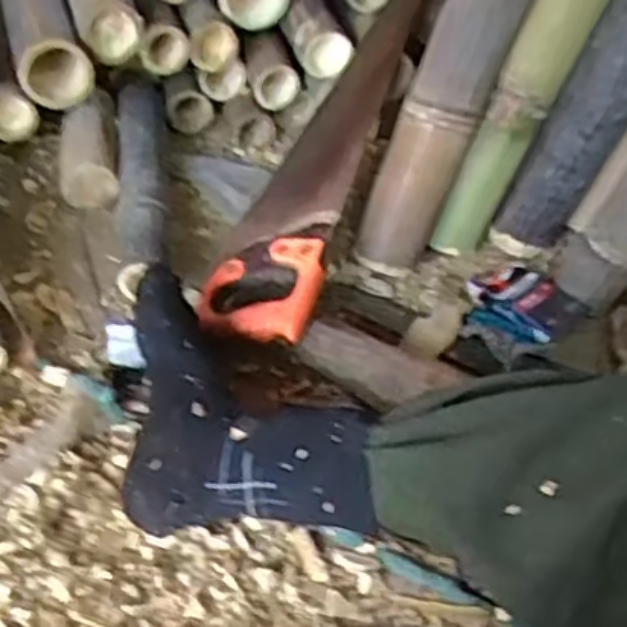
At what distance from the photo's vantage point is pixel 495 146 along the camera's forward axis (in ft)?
2.92

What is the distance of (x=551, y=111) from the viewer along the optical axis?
0.88 m

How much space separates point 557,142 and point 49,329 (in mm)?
512

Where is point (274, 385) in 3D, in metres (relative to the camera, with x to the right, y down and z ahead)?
(-0.036, 0.067, 0.817)

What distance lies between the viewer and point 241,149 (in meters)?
1.08

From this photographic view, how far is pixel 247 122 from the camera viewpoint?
1072 millimetres

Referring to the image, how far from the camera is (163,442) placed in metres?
0.68

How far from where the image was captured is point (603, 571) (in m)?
0.54

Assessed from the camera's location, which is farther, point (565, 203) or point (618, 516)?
point (565, 203)

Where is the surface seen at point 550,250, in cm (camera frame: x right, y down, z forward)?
(24.5, -6.2, 97.3)

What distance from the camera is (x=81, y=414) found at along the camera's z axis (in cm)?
73.4

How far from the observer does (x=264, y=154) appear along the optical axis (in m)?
1.08

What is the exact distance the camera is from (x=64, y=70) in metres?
0.93

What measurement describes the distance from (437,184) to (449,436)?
0.37 meters

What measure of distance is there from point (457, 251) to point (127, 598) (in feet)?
1.65

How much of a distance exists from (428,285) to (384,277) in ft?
0.15

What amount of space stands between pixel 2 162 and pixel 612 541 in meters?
0.77

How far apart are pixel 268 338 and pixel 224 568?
0.23m

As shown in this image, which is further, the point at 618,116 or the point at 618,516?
the point at 618,116

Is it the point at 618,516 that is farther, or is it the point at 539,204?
the point at 539,204

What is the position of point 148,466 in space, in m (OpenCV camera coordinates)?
(-0.127, 0.118, 0.676)
